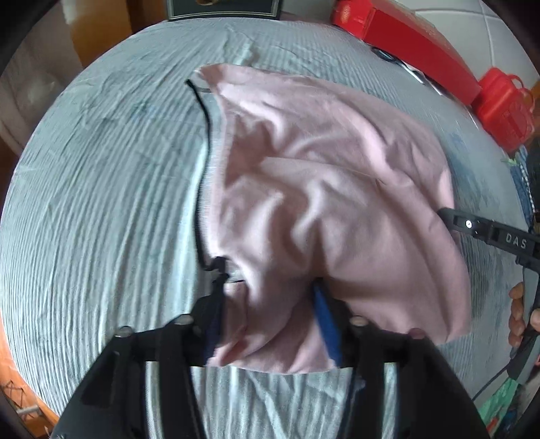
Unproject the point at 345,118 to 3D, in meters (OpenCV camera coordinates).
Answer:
(0.082, -0.117, 0.190)

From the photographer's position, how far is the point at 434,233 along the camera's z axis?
0.504 ft

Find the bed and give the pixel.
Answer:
(101, 203)

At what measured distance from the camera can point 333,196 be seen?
0.464ft

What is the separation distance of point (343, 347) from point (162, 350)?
0.07 meters

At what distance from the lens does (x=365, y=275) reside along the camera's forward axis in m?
0.13

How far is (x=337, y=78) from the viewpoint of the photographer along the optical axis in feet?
0.86

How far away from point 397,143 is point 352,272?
15.9 centimetres

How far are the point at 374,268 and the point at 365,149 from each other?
12.2 cm

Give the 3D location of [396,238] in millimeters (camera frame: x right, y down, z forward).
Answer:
(98, 8, 138)

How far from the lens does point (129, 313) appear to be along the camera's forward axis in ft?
0.44

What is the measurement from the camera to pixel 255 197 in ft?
0.45

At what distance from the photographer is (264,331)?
0.11 meters

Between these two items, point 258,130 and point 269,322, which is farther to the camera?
point 258,130

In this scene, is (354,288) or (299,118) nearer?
(354,288)

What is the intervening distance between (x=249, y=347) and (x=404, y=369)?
0.277 feet

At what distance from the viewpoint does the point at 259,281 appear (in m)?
0.11
